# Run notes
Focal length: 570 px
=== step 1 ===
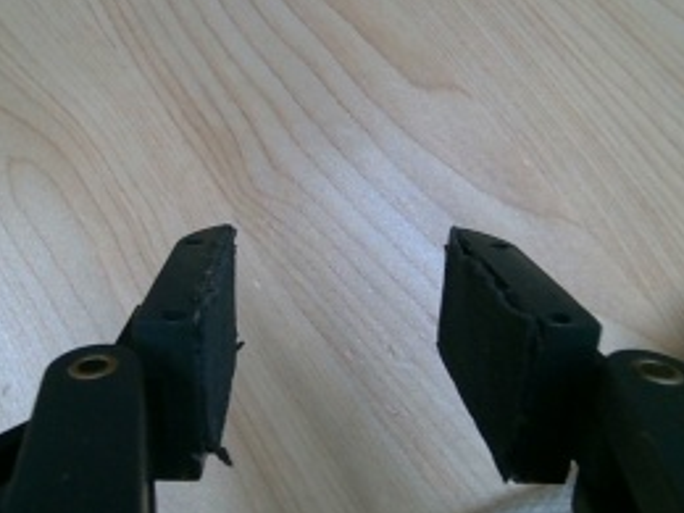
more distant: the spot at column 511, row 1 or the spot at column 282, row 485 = spot at column 511, row 1
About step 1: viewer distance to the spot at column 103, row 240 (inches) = 6
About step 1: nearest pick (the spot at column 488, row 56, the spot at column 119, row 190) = spot at column 119, row 190
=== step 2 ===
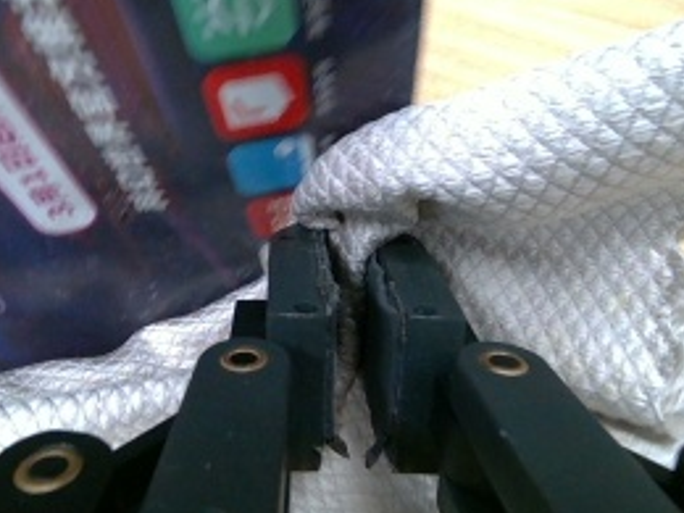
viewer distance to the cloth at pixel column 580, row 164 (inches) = 3
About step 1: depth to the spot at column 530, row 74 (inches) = 8
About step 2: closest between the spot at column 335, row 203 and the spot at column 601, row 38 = spot at column 335, row 203
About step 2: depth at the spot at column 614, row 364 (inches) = 4
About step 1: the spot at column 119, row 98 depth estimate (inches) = 7
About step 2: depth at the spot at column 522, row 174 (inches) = 3
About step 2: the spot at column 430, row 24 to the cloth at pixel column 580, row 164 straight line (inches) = 4
